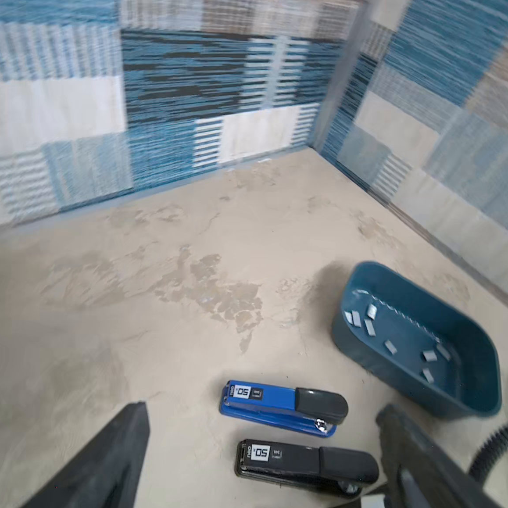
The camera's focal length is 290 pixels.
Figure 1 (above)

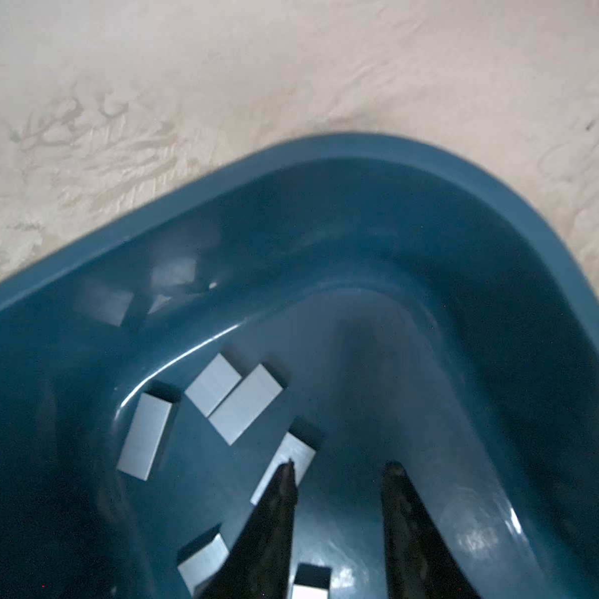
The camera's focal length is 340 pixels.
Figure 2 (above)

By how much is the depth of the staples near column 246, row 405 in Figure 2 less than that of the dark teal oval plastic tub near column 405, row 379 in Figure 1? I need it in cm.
28.3
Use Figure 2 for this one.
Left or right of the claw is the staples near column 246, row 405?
left
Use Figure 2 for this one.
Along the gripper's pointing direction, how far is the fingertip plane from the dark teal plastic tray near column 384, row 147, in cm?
1.5
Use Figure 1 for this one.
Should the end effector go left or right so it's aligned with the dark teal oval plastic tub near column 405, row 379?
right
